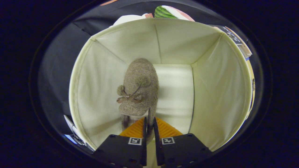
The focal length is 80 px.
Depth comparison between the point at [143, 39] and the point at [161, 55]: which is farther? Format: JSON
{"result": "point at [161, 55]"}

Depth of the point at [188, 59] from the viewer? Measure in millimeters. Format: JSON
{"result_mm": 158}

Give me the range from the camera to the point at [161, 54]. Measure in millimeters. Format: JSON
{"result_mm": 152}

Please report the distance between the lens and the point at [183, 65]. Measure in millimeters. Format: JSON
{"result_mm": 203}

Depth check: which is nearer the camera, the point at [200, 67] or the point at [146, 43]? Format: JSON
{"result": "point at [146, 43]"}

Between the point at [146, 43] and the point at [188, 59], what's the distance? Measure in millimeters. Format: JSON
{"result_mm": 111}

